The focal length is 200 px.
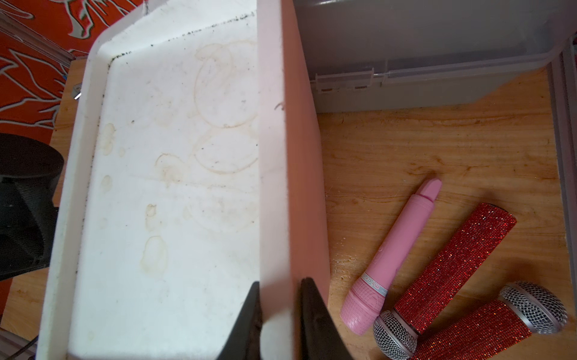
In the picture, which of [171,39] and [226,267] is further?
[171,39]

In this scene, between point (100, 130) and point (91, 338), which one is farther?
point (100, 130)

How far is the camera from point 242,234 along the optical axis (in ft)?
0.390

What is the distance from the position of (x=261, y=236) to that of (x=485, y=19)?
26.4 centimetres

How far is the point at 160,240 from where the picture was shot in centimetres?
13.3

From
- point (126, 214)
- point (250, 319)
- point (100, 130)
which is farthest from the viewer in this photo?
point (100, 130)

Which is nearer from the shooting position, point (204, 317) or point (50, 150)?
point (204, 317)

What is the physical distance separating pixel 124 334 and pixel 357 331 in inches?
10.90

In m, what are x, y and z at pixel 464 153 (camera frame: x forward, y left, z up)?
(0.307, -0.275, 0.031)

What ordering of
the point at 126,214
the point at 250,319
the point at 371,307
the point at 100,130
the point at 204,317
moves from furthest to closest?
the point at 371,307 > the point at 100,130 > the point at 126,214 > the point at 204,317 > the point at 250,319

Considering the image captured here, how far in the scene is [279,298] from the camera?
0.247ft

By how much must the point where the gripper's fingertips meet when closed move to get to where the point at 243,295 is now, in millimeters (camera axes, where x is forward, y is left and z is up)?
(18, 23, -12)

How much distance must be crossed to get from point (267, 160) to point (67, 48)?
886mm

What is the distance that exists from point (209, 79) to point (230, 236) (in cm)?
10.3

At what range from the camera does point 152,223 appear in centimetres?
13.7

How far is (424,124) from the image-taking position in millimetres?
328

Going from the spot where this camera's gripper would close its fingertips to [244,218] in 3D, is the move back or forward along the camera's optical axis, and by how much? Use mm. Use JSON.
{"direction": "forward", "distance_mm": 25}

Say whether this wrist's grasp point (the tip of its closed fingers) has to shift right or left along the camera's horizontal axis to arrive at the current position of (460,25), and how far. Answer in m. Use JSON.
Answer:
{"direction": "right", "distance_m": 0.163}

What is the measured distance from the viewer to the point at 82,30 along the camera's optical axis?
0.531 metres

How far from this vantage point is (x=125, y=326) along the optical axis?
129 mm

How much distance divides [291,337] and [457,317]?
1.121 feet

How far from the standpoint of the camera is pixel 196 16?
14.7 centimetres

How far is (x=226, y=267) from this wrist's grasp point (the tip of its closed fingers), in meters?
0.042

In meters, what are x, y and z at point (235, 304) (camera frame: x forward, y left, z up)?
(0.114, 0.027, -0.068)

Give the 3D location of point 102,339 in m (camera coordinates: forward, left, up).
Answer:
(0.133, 0.119, -0.101)

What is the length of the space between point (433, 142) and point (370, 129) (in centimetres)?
9.7

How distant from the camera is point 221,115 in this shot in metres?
0.137
